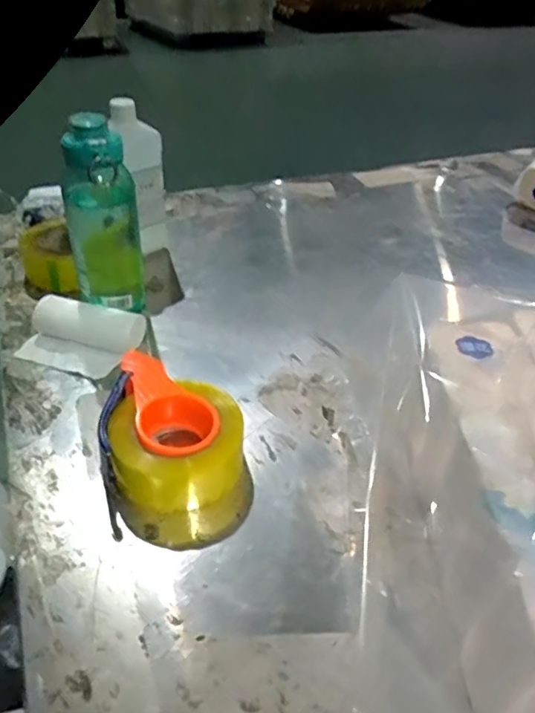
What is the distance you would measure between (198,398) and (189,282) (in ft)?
1.04

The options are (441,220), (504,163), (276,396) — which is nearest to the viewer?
(276,396)

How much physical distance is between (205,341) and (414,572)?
38.7cm

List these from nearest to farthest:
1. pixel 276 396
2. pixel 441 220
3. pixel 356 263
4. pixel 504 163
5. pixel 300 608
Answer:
pixel 300 608, pixel 276 396, pixel 356 263, pixel 441 220, pixel 504 163

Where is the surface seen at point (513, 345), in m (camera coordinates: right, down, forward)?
(0.230, -0.010, 0.535)

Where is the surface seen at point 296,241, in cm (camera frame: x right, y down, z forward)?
(4.9, -19.3, 95.7)

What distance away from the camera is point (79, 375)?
67.1 centimetres

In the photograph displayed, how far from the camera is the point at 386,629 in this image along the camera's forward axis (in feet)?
1.44

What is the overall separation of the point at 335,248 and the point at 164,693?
0.73m

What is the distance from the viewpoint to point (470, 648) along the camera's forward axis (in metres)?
0.43

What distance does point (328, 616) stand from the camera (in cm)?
46.0

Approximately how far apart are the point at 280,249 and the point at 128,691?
2.229ft

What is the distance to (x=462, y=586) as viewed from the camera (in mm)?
467

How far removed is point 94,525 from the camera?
0.51 meters

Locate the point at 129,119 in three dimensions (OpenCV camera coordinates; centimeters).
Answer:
(-18.8, -32.3, 78.2)

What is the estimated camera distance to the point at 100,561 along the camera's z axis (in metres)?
0.49

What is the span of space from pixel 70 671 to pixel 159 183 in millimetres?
651

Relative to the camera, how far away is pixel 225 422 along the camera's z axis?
56.9 centimetres

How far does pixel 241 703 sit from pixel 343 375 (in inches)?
12.42

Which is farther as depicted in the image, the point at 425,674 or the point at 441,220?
the point at 441,220

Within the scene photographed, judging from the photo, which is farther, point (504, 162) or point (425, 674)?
point (504, 162)

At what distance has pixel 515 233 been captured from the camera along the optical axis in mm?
1075

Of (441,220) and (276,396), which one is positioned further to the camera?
(441,220)
